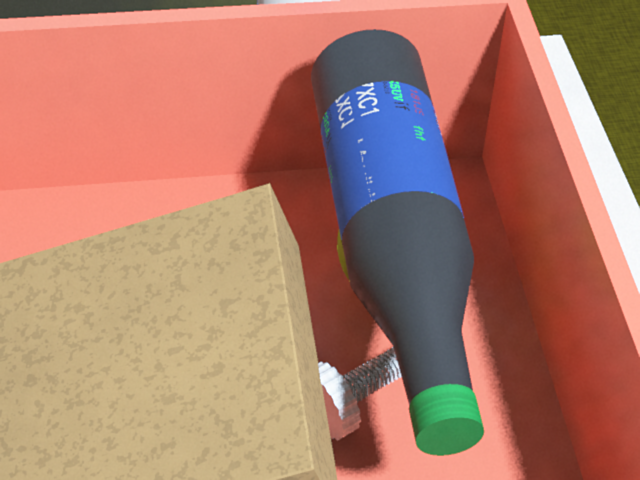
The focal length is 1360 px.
Q1. If I'm looking through this camera, how far away is the bottle at (401, 224)? Use inches.
A1. 24.5in

Q2. Estimate the distance between the camera and pixel (443, 315). Use inches.
A2. 23.9in

Q3. How far does pixel (361, 76) lie from the point of view of this shot? Use inches.
A3. 27.1in

